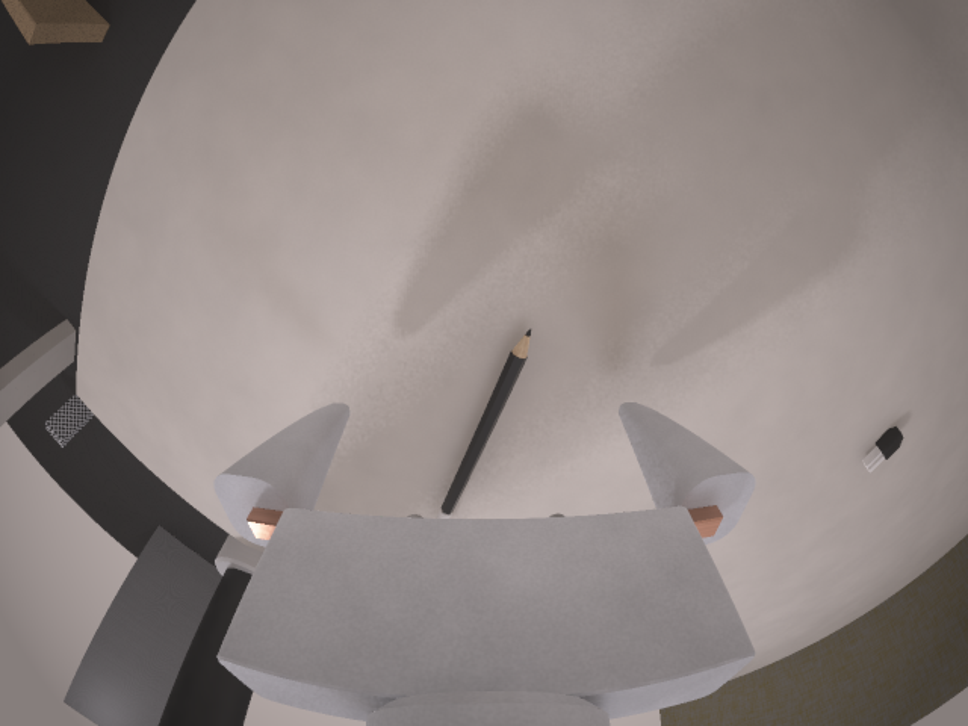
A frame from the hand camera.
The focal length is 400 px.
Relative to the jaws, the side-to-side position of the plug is 26.4 cm right.
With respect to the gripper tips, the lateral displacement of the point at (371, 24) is 3.9 cm left.
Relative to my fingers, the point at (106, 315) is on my left.
